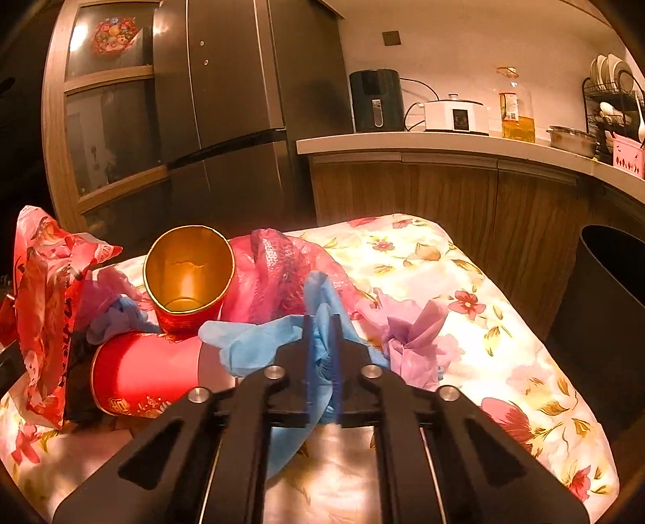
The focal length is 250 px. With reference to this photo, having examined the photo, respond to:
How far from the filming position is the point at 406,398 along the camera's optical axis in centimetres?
6.5

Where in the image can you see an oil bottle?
(516, 109)

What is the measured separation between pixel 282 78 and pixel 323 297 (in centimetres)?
82.0

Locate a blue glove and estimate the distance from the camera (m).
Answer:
(258, 343), 0.118 m

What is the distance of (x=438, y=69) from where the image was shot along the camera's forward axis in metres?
0.819

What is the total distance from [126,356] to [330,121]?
42.78 inches

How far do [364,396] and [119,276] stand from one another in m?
0.190

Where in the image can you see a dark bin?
[605, 290]

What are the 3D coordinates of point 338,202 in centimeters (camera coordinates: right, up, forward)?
(6.0, 21.0, 83.8)

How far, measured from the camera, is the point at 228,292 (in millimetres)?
151

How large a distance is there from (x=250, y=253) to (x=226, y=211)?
83.7cm

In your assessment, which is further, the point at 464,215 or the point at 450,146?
the point at 464,215

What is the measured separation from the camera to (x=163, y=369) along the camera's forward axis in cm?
10.3

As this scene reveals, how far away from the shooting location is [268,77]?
596mm

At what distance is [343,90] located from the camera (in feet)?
3.360

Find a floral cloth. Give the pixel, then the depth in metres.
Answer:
[504,363], 0.143 metres

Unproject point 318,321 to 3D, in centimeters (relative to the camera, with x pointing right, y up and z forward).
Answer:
(-0.1, -2.8, 12.0)

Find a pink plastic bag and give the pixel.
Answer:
(282,262)

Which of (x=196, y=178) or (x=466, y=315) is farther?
(x=196, y=178)

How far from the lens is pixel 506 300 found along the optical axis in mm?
205

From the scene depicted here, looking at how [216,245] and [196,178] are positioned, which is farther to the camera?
[196,178]

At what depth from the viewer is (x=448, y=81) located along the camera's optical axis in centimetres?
83.0

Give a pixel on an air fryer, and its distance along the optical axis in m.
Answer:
(377, 101), 0.833 m
